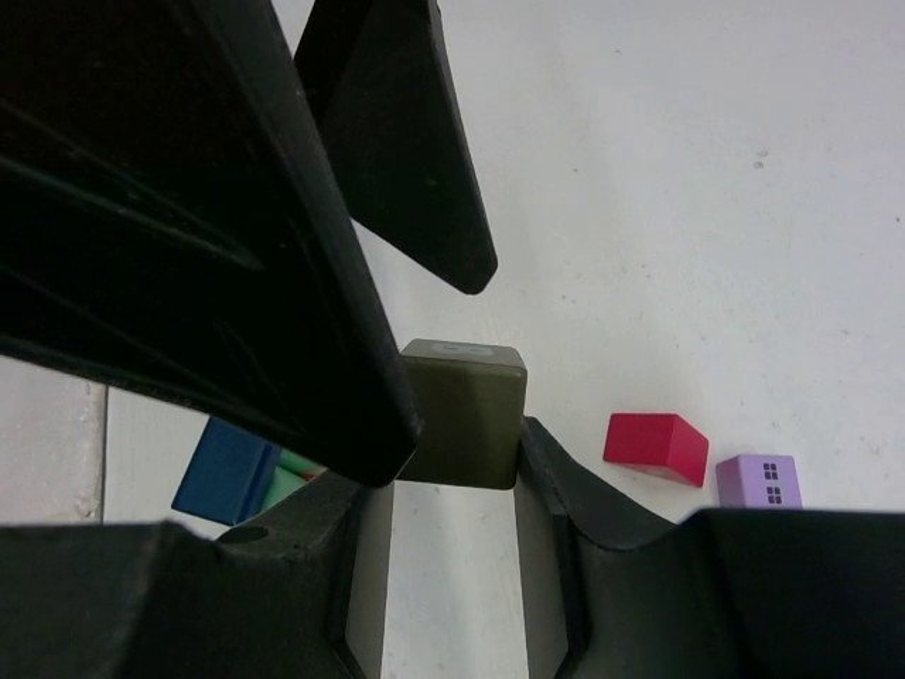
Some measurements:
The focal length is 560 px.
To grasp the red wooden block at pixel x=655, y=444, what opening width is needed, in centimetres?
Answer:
Around 3.2 cm, I'd say.
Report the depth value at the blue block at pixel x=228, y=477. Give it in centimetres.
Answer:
I'd estimate 21.2 cm.
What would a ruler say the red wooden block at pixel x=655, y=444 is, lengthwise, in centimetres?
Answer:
Estimated 5.6 cm.
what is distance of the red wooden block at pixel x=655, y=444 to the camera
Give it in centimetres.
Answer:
Estimated at 29.8 cm.
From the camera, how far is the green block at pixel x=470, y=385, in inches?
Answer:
Approximately 4.8 in.
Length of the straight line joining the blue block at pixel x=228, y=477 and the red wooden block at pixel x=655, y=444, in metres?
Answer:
Just about 0.211 m.
